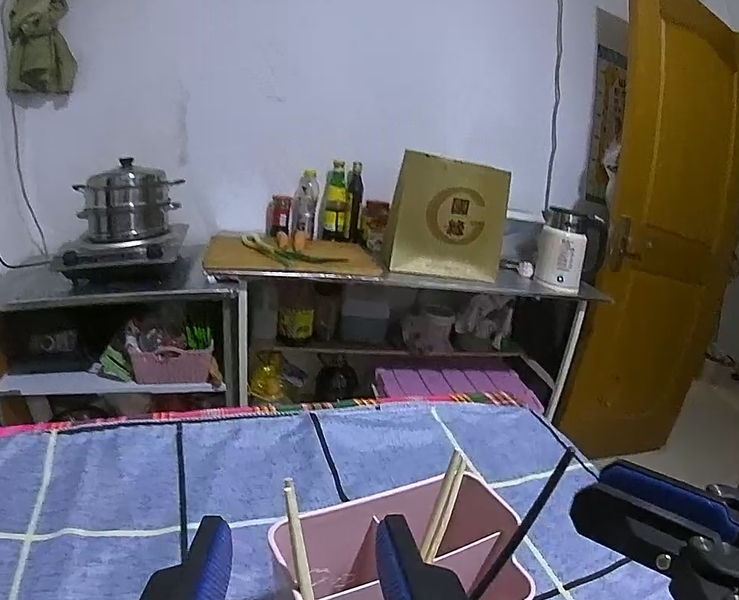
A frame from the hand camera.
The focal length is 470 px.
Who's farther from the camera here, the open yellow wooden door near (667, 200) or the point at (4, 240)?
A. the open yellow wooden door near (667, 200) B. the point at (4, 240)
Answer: A. the open yellow wooden door near (667, 200)
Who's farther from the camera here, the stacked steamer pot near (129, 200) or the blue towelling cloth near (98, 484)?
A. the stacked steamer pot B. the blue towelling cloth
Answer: A. the stacked steamer pot
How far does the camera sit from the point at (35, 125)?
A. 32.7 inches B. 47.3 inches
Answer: B. 47.3 inches
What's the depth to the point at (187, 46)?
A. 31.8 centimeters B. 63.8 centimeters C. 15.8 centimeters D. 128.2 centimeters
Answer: D. 128.2 centimeters
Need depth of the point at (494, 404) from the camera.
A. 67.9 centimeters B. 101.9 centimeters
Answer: A. 67.9 centimeters
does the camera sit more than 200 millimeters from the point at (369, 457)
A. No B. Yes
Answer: B. Yes
